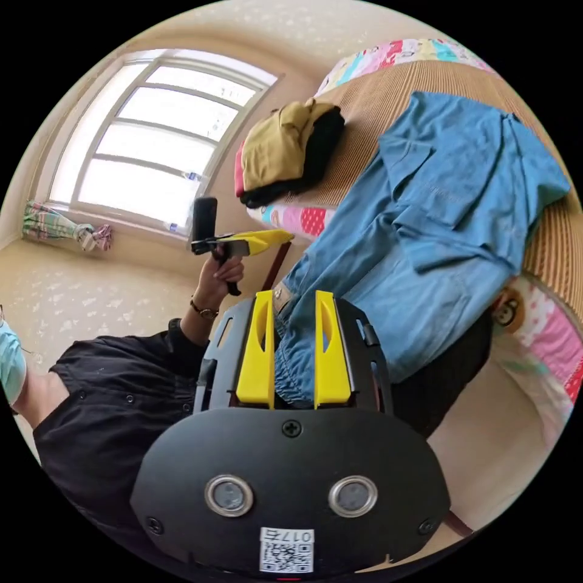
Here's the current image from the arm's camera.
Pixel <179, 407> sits 245 millimeters from the camera.
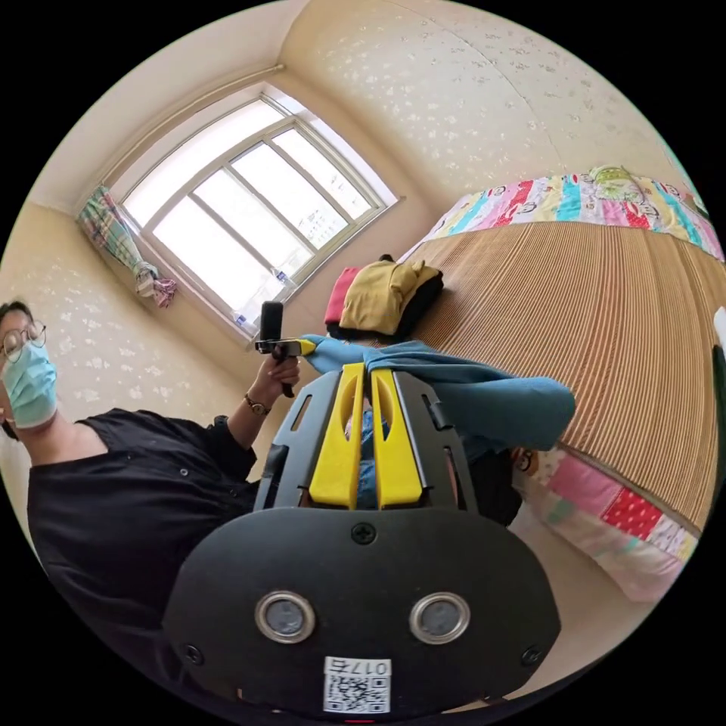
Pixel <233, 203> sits 1247 millimeters from the camera.
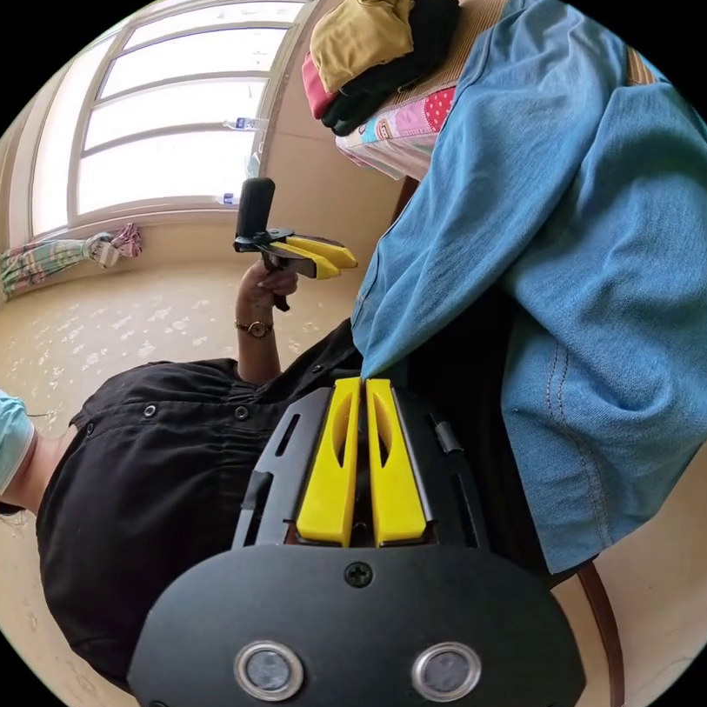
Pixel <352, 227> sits 1500 millimeters from the camera.
